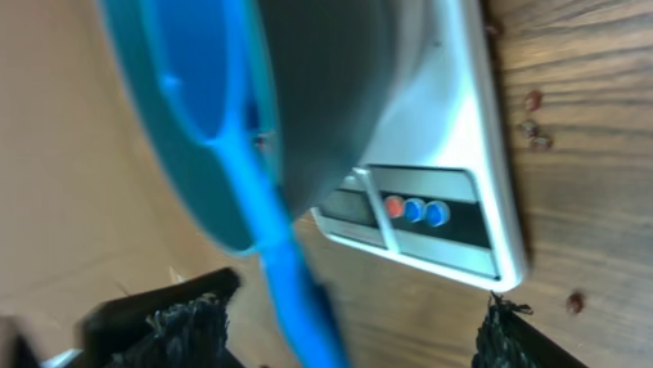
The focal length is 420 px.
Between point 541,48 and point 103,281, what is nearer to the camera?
point 541,48

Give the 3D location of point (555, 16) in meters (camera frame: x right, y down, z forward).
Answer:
(0.080, -0.058, 0.137)

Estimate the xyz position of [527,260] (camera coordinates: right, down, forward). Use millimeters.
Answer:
(90, 34, 181)

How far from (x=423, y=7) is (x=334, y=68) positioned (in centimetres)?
5.2

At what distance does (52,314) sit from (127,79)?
78.2cm

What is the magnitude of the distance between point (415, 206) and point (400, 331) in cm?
12.2

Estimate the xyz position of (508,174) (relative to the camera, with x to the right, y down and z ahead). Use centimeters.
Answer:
(7.5, -0.4, 16.5)

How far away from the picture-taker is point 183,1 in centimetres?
17.1

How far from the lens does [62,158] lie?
83.8 cm

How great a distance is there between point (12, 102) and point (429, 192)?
0.873 m

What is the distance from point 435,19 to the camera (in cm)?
15.0

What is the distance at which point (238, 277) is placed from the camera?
0.266m

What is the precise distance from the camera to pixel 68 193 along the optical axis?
844mm

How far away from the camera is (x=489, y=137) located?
0.510ft

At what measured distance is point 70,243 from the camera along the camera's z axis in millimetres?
846

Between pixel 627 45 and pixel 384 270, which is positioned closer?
pixel 627 45

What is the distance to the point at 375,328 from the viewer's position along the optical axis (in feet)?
1.013

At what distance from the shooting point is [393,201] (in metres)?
0.213

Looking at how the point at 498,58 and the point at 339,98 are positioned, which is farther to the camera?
the point at 498,58

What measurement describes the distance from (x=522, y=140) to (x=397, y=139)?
54 mm

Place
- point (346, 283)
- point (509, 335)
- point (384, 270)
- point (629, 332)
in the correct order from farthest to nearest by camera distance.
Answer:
point (346, 283), point (384, 270), point (629, 332), point (509, 335)

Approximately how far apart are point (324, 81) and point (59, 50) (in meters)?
0.906

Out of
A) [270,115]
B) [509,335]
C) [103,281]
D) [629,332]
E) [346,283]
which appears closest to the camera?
[509,335]
